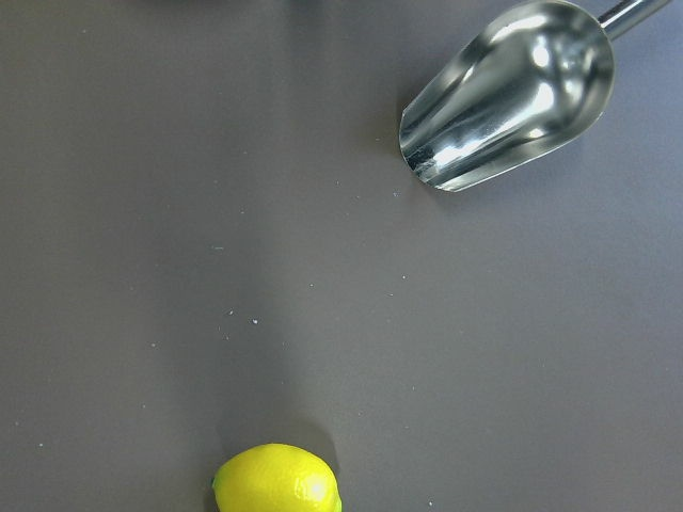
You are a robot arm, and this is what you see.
Between the point at (581, 127) and the point at (175, 446), which is nearer the lens?
Answer: The point at (581, 127).
how far the point at (418, 446) from the metal scoop near (502, 95)
Use cm. No need to be exact.
Answer: 26 cm.
Give me the range from the camera to the metal scoop near (502, 95). Use cm. No need to be exact.
Answer: 34 cm.
What's the range from the camera to the point at (418, 446) (cm)? No need to be exact.
Answer: 38 cm.
how far away is the point at (622, 451) from the camera in this shot
Use cm. No need to be exact.
Answer: 38 cm.
Is the point at (466, 356) out past 20 cm from the camera?
Answer: Yes.
Is the camera more than 70 cm away from the point at (148, 463)?
Answer: No.
